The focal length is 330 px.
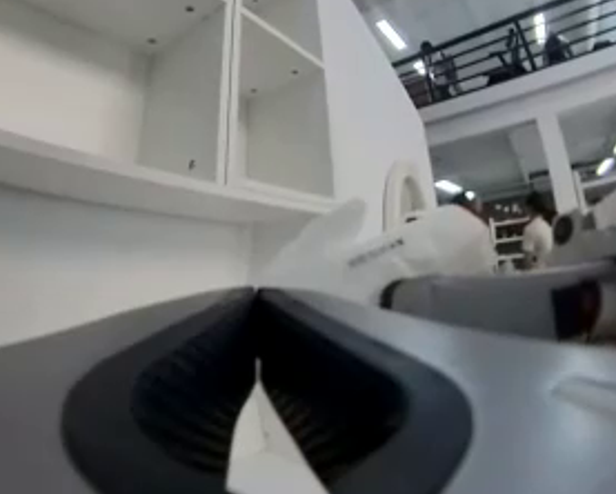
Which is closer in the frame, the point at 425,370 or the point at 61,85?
the point at 425,370

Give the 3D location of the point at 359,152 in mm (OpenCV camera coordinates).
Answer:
(212, -365, 1316)

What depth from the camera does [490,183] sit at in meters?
6.175

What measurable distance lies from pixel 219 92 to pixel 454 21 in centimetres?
659.5

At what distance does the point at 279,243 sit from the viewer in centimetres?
74.3

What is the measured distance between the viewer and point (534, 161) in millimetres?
5010

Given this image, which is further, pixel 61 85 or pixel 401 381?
pixel 61 85

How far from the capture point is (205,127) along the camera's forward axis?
17.08 inches

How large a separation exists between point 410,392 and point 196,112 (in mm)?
479

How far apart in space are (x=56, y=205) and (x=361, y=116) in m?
1.242

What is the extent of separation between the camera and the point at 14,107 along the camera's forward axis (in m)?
0.365

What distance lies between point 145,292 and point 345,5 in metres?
1.648

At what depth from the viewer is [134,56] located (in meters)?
0.522

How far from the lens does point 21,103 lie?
372 mm

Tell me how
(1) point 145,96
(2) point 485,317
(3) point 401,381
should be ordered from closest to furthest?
(3) point 401,381 < (2) point 485,317 < (1) point 145,96

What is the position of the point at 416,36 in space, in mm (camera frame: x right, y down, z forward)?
(2212, -3720, 5387)

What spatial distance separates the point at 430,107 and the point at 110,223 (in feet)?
12.835

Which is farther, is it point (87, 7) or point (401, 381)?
point (87, 7)

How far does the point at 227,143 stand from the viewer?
43.0cm

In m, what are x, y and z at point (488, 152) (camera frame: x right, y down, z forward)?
(2.729, -1.237, 4.750)

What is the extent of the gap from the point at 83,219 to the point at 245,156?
413 millimetres

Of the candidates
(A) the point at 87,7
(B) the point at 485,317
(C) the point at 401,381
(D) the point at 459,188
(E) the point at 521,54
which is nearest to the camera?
(C) the point at 401,381

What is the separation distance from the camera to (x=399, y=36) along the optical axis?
17.114 feet
